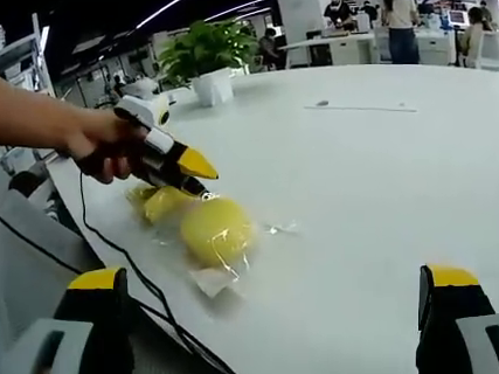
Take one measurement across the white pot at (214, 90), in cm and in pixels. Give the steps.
True span ≈ 13.7 cm
Opposite edges: (196, 94), (231, 83)
Apparent span = √((231 - 196)² + (94 - 83)²) = 37 px
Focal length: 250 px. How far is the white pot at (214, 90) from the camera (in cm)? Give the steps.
Depth = focal length · true span / apparent span = 250 · 13.7 / 37 = 92.6 cm
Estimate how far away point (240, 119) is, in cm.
66.8
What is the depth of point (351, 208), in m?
0.285
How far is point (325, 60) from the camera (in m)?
3.824
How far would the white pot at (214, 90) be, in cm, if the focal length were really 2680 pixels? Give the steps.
Depth = focal length · true span / apparent span = 2680 · 13.7 / 37 = 992.3 cm
